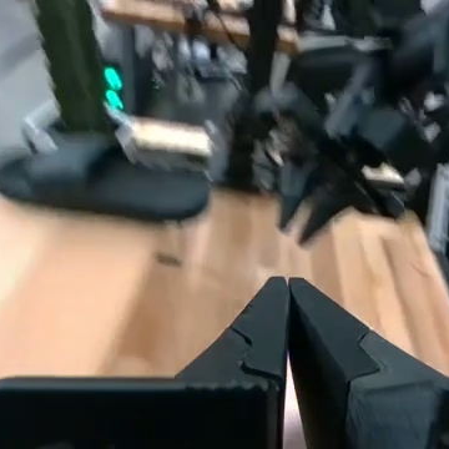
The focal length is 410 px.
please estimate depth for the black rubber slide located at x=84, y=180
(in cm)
44.4
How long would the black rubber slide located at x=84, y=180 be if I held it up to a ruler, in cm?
24.0
